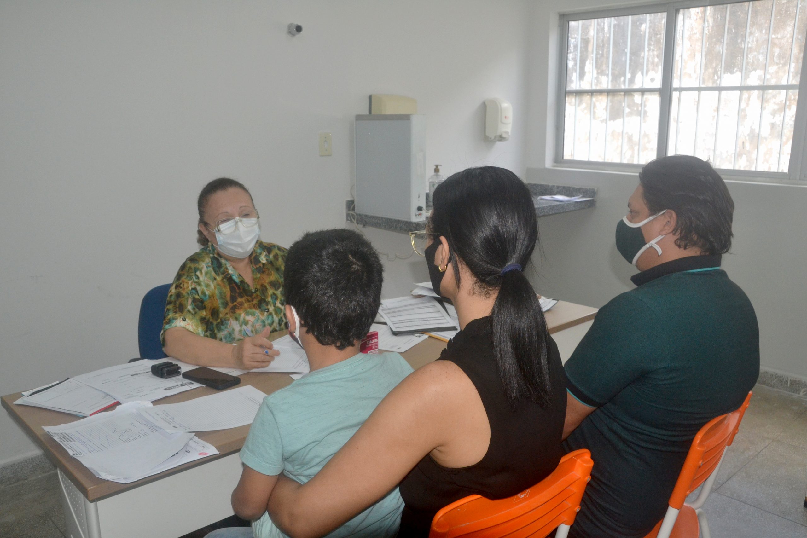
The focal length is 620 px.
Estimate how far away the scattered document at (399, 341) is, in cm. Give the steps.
Edges: (371, 326), (425, 338)
Real size across the line of sight ≈ 17.7 cm
Size in pixels = √((425 − 371)² + (338 − 326)²) = 55 px
Distance from the camera = focal length × real size ÷ size in pixels = 620 × 17.7 ÷ 55 = 199.5 cm
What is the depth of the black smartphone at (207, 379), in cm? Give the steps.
Edges: (182, 374), (240, 381)
Real size across the line of sight ≈ 15.3 cm
Size in pixels = √((240 − 182)² + (381 − 374)²) = 58 px
Distance from the camera = focal length × real size ÷ size in pixels = 620 × 15.3 ÷ 58 = 163.6 cm
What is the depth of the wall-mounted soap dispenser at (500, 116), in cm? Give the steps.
Edges: (498, 98), (499, 141)
Real size across the line of sight ≈ 27.5 cm
Size in pixels = √((499 − 498)² + (141 − 98)²) = 43 px
Distance from the camera = focal length × real size ÷ size in pixels = 620 × 27.5 ÷ 43 = 396.5 cm
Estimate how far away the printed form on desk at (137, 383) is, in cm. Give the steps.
Edges: (74, 377), (201, 385)
Real size across the line of sight ≈ 33.0 cm
Size in pixels = √((201 − 74)² + (385 − 377)²) = 127 px
Distance from the camera = focal length × real size ÷ size in pixels = 620 × 33.0 ÷ 127 = 161.1 cm
